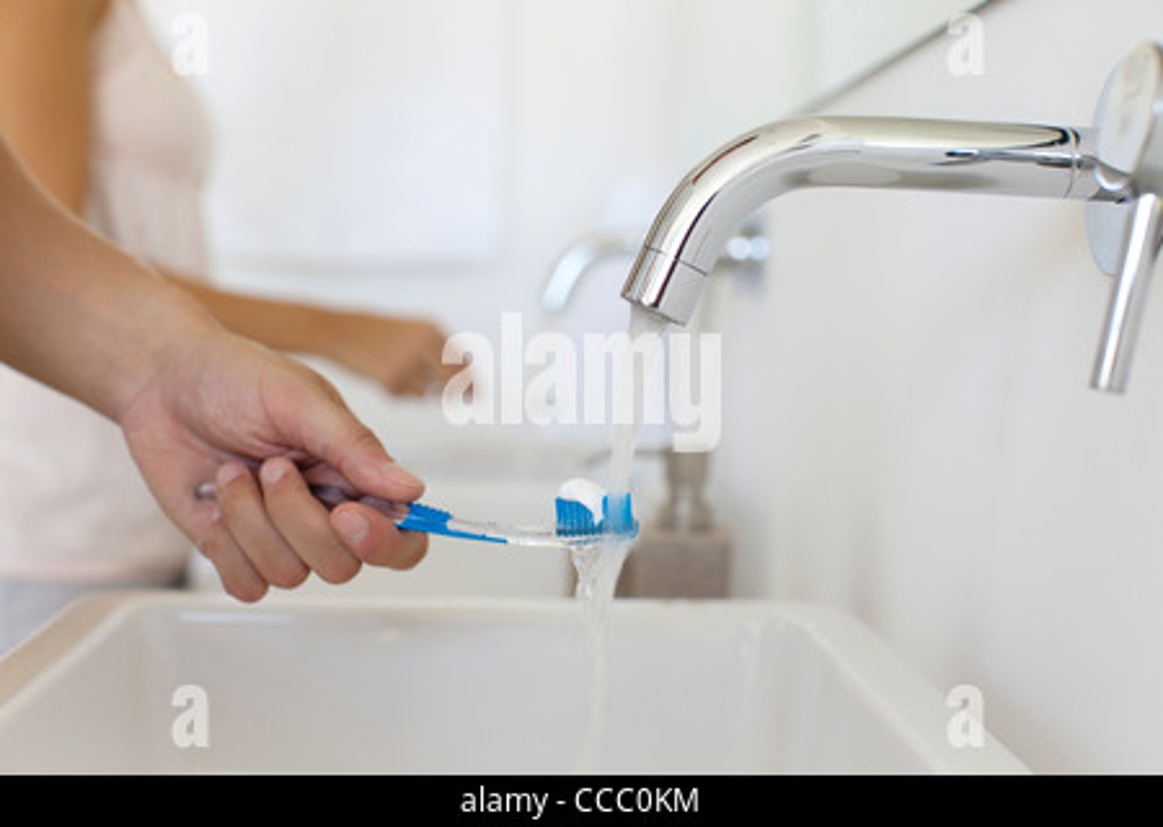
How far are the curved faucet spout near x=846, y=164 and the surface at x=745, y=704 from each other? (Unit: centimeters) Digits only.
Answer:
34.2
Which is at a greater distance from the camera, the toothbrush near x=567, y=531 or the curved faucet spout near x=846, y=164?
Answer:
toothbrush
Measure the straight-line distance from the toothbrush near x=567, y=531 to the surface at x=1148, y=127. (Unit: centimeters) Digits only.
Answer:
29.8
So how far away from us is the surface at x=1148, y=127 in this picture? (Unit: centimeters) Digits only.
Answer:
58.8
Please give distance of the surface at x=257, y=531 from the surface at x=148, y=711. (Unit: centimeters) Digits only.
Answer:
12.0
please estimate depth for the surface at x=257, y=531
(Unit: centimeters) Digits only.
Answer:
80.1
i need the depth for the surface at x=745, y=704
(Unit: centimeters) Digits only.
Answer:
86.2
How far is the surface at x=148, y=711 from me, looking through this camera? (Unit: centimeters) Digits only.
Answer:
84.2
